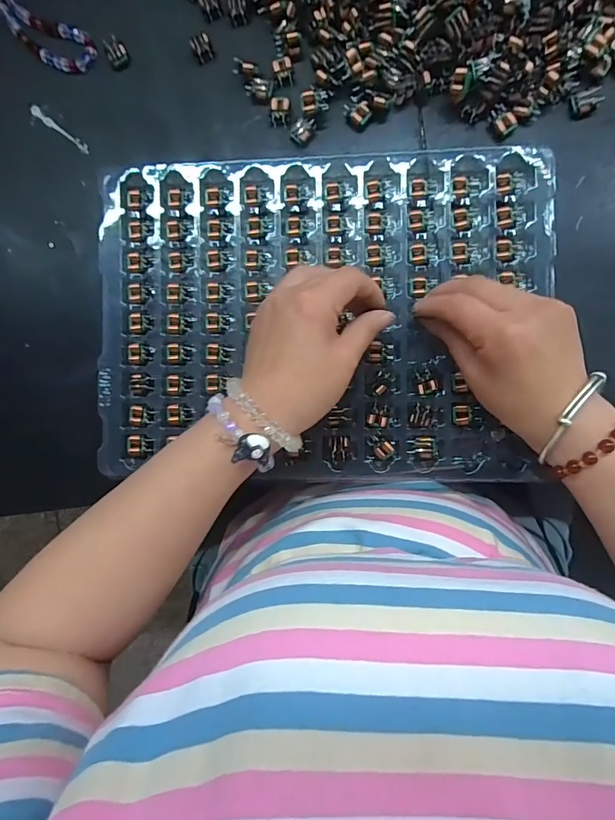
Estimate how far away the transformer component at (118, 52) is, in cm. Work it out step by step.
Opposite edges: (109, 36), (125, 68)
Real span ≈ 2.9 cm
Span in the image = √((125 − 109)² + (68 − 36)²) = 36 px
Focal length ≈ 430 px
Depth = focal length × real span ÷ span in the image = 430 × 2.9 ÷ 36 = 34.6 cm
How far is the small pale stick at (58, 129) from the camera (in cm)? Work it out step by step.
Opposite edges: (29, 107), (89, 153)
Real span ≈ 6.1 cm
Span in the image = √((89 − 29)² + (153 − 107)²) = 76 px
Depth = focal length × real span ÷ span in the image = 430 × 6.1 ÷ 76 = 34.5 cm
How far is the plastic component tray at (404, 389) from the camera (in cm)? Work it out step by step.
Opposite edges: (104, 295), (553, 295)
Real span ≈ 33.3 cm
Span in the image = 553 − 104 = 449 px
Depth = focal length × real span ÷ span in the image = 430 × 33.3 ÷ 449 = 31.9 cm
